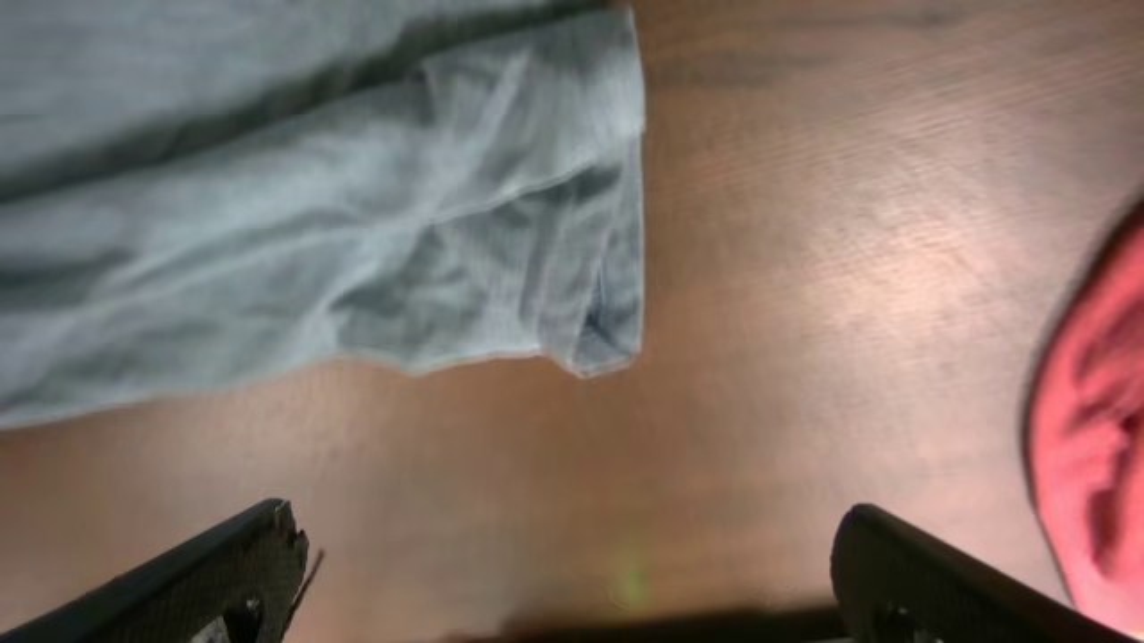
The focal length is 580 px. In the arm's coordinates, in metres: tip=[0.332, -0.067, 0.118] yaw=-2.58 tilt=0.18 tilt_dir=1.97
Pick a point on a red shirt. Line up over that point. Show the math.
Red shirt: pixel (1093, 445)
Spot straight below the gripper: (579, 222)
Error right in the picture ≈ 0.218 m
Error up in the picture ≈ -0.100 m
Picture right, in the arm's axes = (cos(yaw), sin(yaw)) = (cos(-2.58), sin(-2.58)) = (-0.846, -0.533)
Picture up, in the arm's axes = (-sin(yaw), cos(yaw)) = (0.533, -0.846)
Move = error right × picture right + error up × picture up = 0.218 × (-0.846, -0.533) + (-0.100) × (0.533, -0.846) = (-0.238, -0.032) m
Target = tip + move = (0.332, -0.067) + (-0.238, -0.032) = (0.094, -0.099) m
Length of the move = √((-0.238)² + (-0.032)²) = 0.240 m
Lined up already (within 0.02 m)? 0.240 ≥ 0.02, so no
